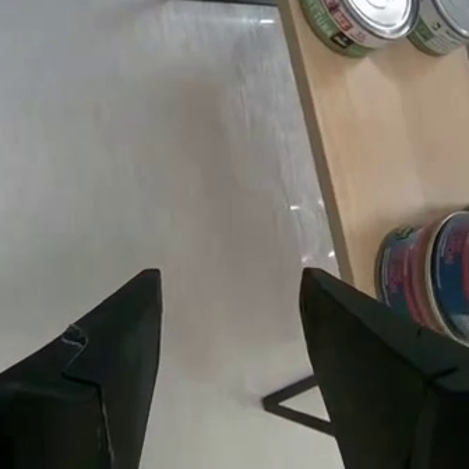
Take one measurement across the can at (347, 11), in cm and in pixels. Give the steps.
True size ≈ 8.1 cm
Opposite edges: (303, 11), (416, 11)
Size in the image = 416 − 303 = 113 px
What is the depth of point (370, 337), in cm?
7.3
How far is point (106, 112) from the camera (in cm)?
39.8
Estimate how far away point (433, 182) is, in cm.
35.1
